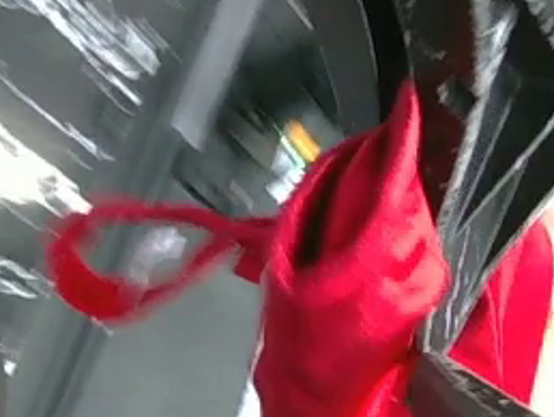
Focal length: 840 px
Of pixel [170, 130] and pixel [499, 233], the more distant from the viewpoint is pixel [170, 130].
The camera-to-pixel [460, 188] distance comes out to 20.5 cm.
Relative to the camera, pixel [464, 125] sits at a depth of 19.1 cm.
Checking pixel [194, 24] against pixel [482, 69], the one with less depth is pixel [482, 69].
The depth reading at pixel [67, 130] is 49.0 cm.
